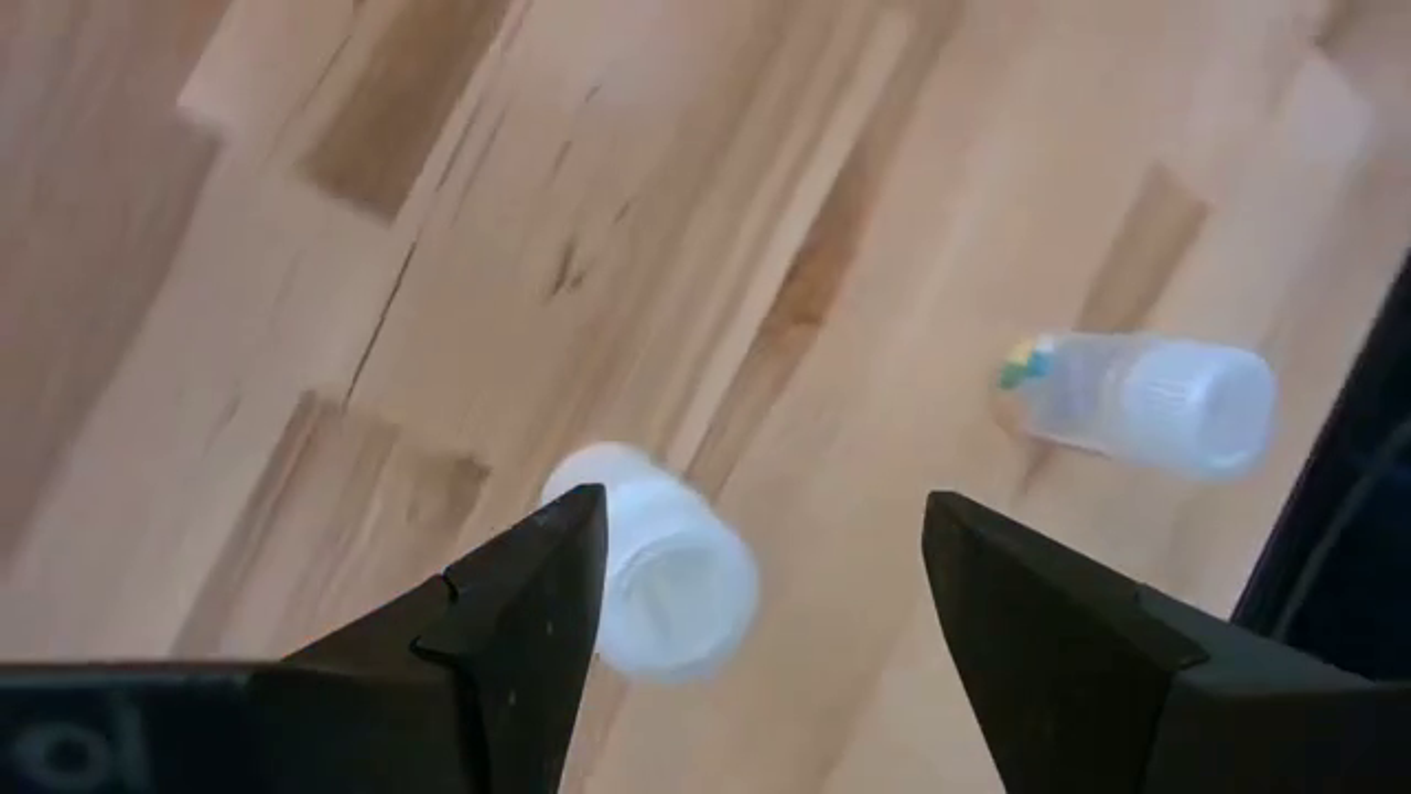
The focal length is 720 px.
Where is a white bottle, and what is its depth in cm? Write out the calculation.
Location: (1154, 400)
Edges: (1126, 459), (1147, 335)
Size in pixels = sqrt((1147 - 1126)^2 + (459 - 335)^2) = 126 px
Actual size: about 3.2 cm
Distance = focal length * actual size / size in pixels = 720 * 3.2 / 126 = 18.3 cm
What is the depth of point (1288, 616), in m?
0.296
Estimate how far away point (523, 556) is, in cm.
8.2
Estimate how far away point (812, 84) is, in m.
0.190
